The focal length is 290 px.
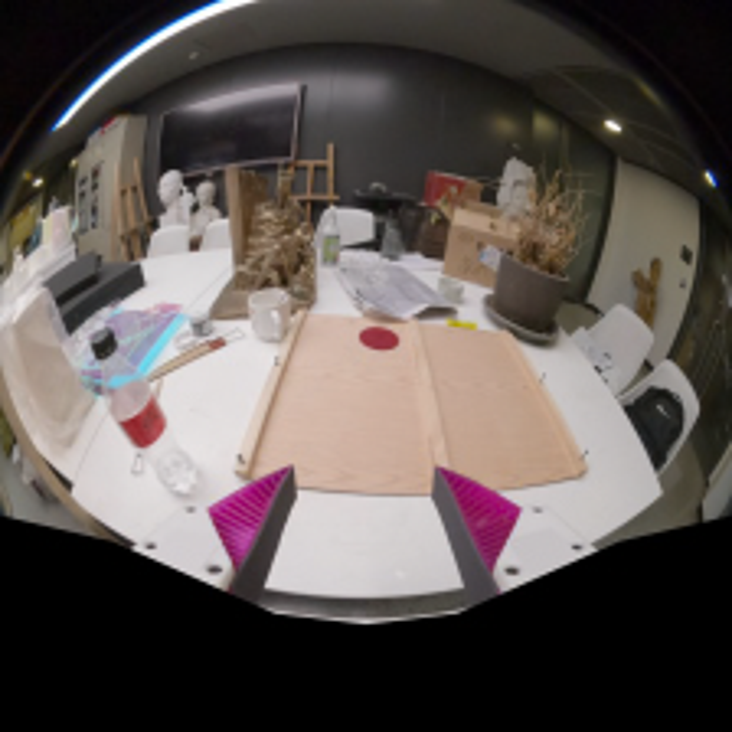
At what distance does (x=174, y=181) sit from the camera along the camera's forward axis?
5.420 feet

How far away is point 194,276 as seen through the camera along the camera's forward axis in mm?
895

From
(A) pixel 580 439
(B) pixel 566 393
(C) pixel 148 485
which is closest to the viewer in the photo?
(C) pixel 148 485

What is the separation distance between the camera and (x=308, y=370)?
0.528 m

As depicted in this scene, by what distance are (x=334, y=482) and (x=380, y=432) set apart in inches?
4.32

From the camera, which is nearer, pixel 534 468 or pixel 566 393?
pixel 534 468

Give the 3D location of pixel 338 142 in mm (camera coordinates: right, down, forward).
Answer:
(-256, -1919, 1892)

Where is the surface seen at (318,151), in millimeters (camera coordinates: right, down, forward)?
(-427, -1843, 1935)

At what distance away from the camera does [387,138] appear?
6.210 feet

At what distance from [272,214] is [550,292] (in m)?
0.793

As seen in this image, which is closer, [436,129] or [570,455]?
[570,455]

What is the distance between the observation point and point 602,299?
3.101 meters

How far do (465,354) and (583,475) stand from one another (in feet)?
1.220

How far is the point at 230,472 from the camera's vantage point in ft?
1.129

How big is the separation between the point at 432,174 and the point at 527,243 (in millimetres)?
1664

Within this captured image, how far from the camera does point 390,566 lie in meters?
0.267

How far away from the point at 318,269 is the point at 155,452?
0.844m

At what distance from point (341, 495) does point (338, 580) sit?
0.117 meters

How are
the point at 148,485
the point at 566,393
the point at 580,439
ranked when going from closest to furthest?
the point at 148,485
the point at 580,439
the point at 566,393

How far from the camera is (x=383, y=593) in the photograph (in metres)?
0.239

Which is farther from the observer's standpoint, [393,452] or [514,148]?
[514,148]

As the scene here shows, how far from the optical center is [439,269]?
3.568ft

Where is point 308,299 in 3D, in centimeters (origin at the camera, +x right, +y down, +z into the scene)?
(-14.9, -16.5, 69.8)
